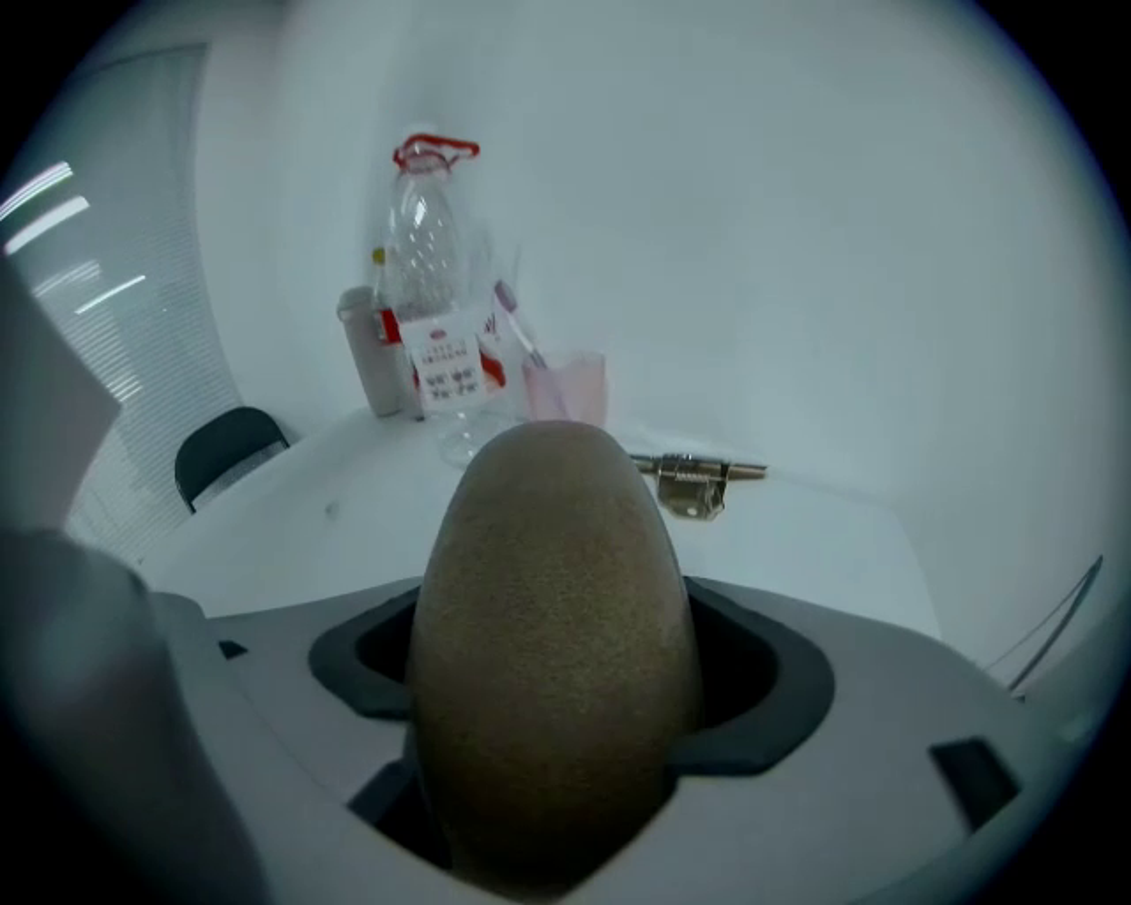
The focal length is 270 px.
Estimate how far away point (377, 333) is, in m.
0.355
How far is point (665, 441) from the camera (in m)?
0.286
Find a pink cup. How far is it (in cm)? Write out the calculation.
Position in the image: (568, 391)
Edges: (527, 389), (605, 389)
Size in the image = 605 - 527 = 78 px
Physical size ~ 7.6 cm
Distance from the camera = focal length * physical size / size in the image = 270 * 7.6 / 78 = 26.3 cm
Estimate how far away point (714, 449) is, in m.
0.268
